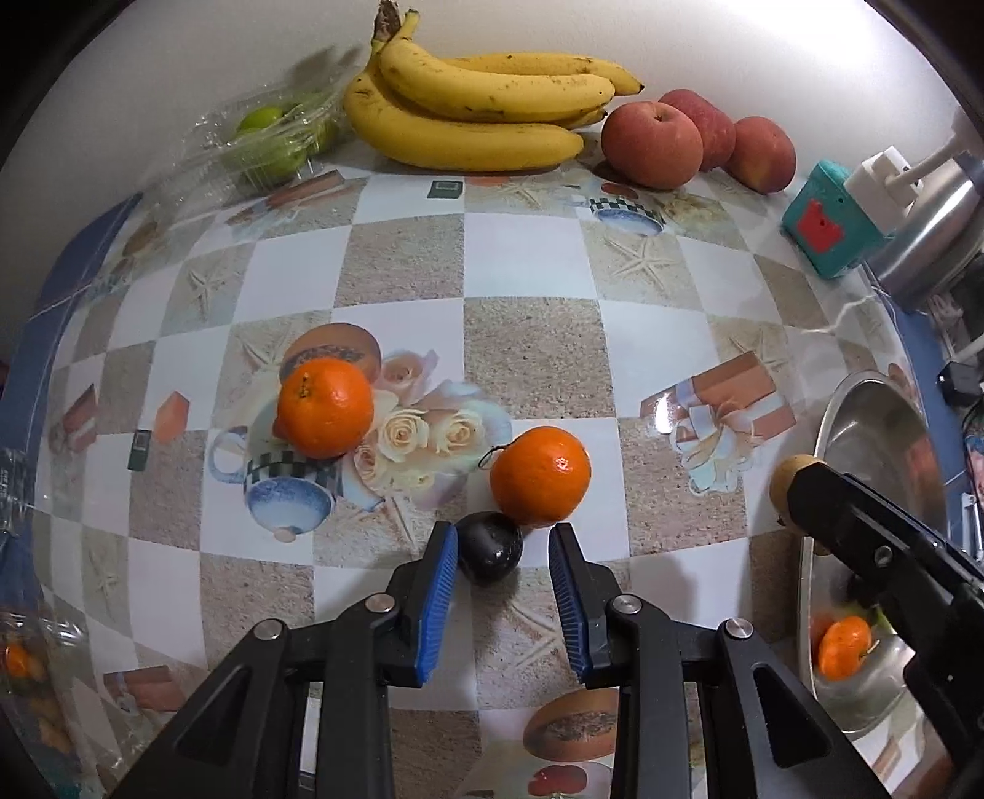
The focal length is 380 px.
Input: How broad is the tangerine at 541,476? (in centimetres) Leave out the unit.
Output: 3.6
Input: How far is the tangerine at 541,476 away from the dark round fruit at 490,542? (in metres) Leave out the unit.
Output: 0.029
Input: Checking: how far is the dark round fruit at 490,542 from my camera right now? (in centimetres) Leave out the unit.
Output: 12.5
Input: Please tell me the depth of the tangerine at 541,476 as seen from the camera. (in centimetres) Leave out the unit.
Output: 12.0
